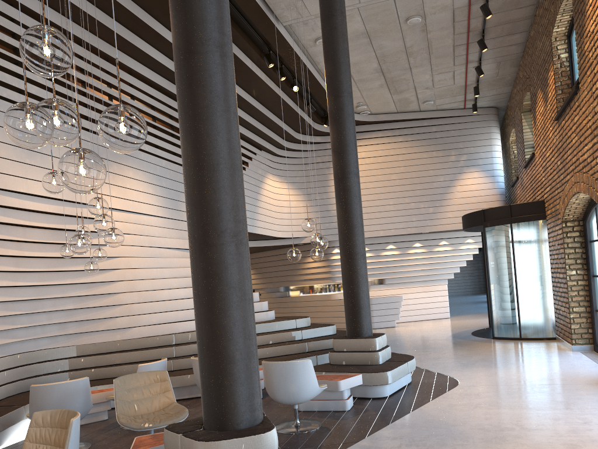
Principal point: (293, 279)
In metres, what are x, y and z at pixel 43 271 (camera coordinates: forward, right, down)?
(7.01, -3.40, -0.12)

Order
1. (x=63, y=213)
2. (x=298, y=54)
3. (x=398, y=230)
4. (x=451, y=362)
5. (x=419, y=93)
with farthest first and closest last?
(x=398, y=230) → (x=419, y=93) → (x=298, y=54) → (x=451, y=362) → (x=63, y=213)

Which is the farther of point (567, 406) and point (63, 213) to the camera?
point (63, 213)

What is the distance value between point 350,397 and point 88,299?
408 centimetres

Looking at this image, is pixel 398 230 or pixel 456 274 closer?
pixel 398 230

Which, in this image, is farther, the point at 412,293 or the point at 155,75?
the point at 412,293

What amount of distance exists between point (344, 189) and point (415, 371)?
10.2ft

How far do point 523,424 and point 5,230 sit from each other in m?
6.05

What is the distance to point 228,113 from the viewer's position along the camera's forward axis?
314 cm

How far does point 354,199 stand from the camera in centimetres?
729

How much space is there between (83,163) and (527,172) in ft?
40.1

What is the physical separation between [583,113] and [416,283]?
32.6ft

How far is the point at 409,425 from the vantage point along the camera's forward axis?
5276 millimetres

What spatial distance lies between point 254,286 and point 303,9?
11261mm

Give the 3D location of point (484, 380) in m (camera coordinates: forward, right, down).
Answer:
(7.08, 2.64, 1.37)

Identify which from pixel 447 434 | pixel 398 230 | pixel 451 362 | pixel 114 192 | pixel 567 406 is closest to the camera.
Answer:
pixel 447 434

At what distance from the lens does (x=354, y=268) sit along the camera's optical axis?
7.28m

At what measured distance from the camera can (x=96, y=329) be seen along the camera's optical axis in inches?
301

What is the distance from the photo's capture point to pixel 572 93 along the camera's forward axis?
710cm

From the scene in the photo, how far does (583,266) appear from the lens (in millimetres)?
8683

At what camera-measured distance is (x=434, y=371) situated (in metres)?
8.00

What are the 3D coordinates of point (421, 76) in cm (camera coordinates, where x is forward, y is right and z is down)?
(1215, 303, -479)

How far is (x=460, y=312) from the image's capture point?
60.5 ft
